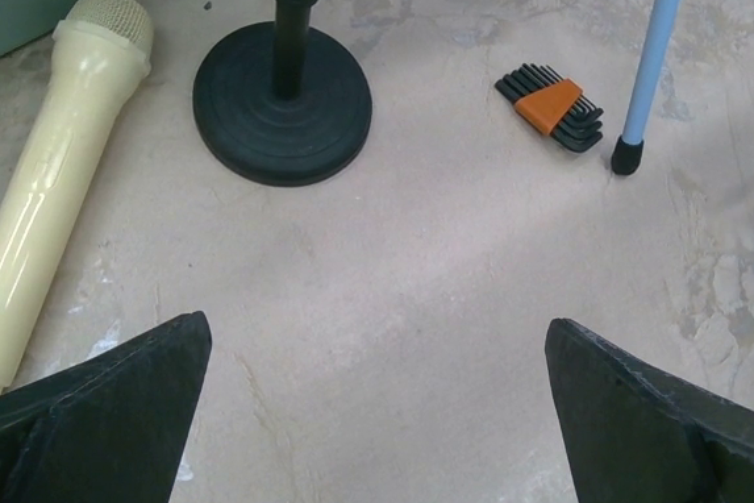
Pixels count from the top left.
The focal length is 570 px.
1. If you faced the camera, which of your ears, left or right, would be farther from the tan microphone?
left
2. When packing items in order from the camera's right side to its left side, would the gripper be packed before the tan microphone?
yes
